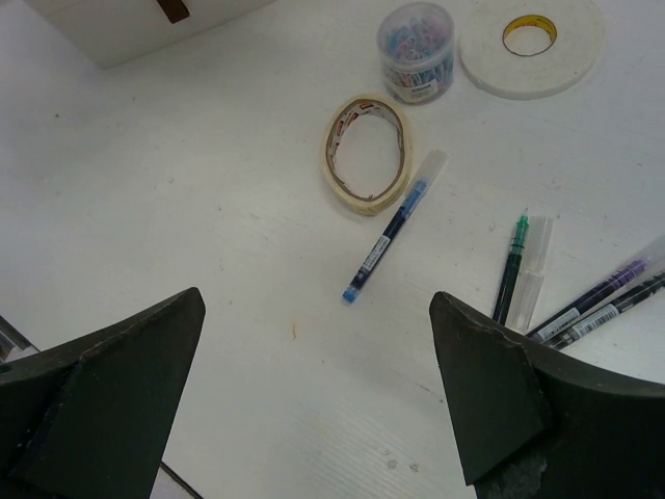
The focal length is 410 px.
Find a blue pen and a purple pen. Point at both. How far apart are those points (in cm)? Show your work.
Blue pen: pixel (432, 165), depth ≈ 33.3 cm
Purple pen: pixel (652, 255), depth ≈ 27.4 cm
Difference across the image ≈ 15.4 cm
Depth difference = 33.3 - 27.4 = 5.9 cm
Straight-line distance = sqrt(difference across the image^2 + depth difference^2) = sqrt(15.4^2 + 5.9^2) = 16.5 cm
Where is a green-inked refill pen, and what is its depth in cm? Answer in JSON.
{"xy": [506, 290], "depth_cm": 28.6}
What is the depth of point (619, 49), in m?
0.321
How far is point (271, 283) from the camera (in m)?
0.343
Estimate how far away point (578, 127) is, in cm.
31.2
